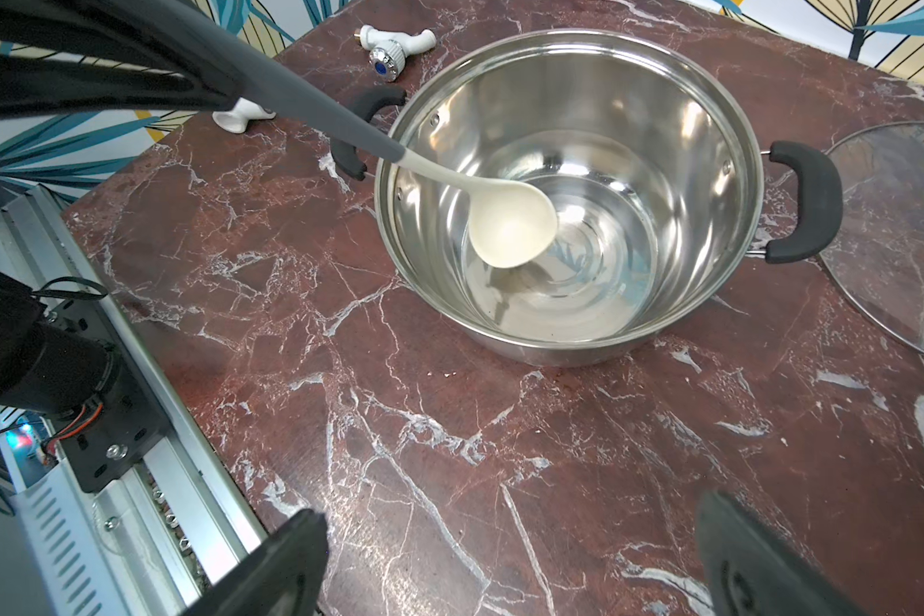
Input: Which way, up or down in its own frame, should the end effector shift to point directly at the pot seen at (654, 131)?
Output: up
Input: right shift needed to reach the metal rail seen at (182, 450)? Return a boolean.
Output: false
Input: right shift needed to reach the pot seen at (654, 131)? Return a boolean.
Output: true
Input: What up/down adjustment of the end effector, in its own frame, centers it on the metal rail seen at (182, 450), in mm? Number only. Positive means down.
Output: 173
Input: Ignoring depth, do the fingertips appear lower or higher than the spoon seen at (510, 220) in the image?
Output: lower
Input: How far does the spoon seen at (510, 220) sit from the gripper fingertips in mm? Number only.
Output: 258
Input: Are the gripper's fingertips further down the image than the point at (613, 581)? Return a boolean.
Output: false
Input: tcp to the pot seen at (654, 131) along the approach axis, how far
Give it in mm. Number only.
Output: 285
